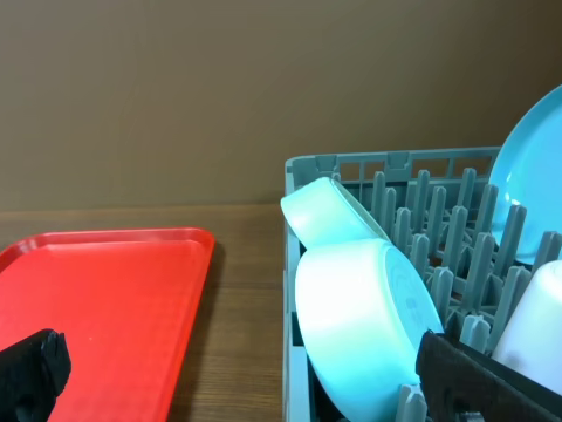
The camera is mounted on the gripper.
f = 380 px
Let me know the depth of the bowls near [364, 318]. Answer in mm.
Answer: 208 millimeters
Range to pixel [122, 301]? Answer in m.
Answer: 0.411 meters
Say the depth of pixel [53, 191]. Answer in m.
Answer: 0.635 meters
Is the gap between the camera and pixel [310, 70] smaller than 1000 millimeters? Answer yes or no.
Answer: yes
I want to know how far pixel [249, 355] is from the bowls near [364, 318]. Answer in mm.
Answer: 167 millimeters
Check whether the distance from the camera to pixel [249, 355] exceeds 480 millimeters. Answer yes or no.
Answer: no
